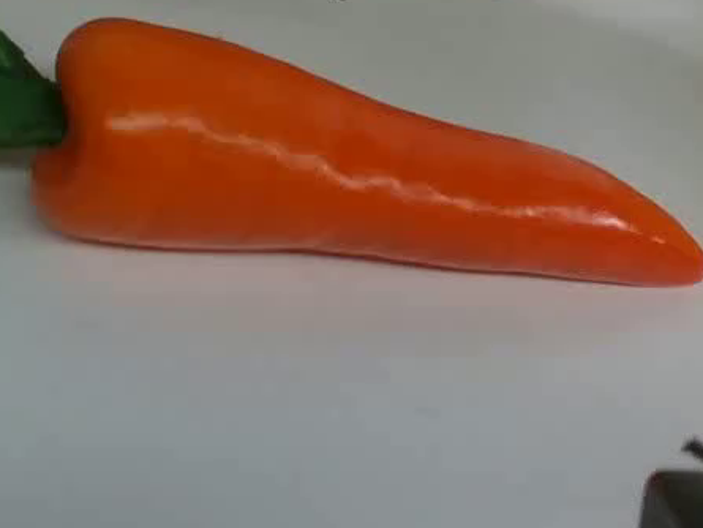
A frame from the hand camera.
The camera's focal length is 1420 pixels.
(1) Estimate the true distance between pixel [560, 184] and the carrot at [335, 162].
Solution: around 50 millimetres
(2) Is pixel [534, 100] more remote from the camera than pixel [56, 103]? Write 1 for yes and 0 for no.
Solution: 1
(3) How far does the camera sit from pixel [188, 116]?
Solution: around 243 millimetres
(4) Report the depth value at pixel [560, 184].
Solution: around 282 millimetres
(5) How far does pixel [534, 100] sit from pixel [56, 103]?
Solution: around 132 millimetres
